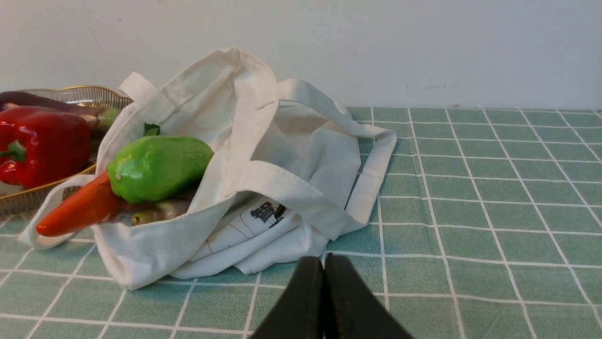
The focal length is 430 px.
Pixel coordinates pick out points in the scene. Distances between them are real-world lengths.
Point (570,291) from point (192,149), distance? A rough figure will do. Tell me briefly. Looks like 322 millimeters.
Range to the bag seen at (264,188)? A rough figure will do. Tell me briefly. About 295 millimeters from the camera.
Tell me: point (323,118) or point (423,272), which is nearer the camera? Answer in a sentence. Point (423,272) is in front.
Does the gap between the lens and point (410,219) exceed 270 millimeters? Yes.
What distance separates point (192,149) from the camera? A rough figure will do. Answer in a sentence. It's about 360 millimeters away.
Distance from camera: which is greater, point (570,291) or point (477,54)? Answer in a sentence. Point (477,54) is further.
